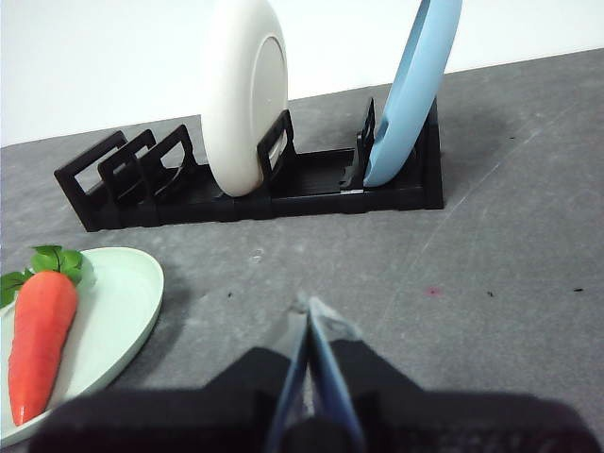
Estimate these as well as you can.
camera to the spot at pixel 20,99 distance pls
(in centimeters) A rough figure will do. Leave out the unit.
88
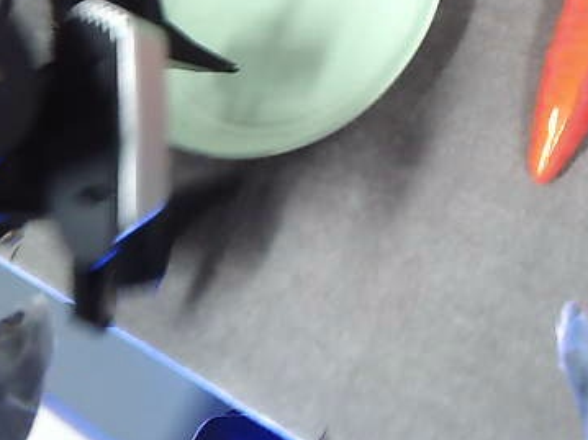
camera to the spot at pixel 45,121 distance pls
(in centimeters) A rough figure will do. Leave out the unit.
25
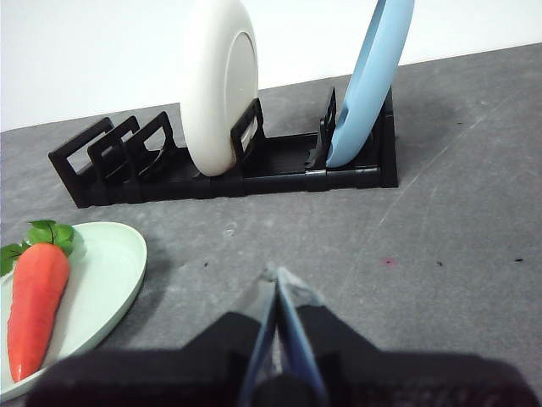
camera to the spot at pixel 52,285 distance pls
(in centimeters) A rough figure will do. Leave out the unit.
33
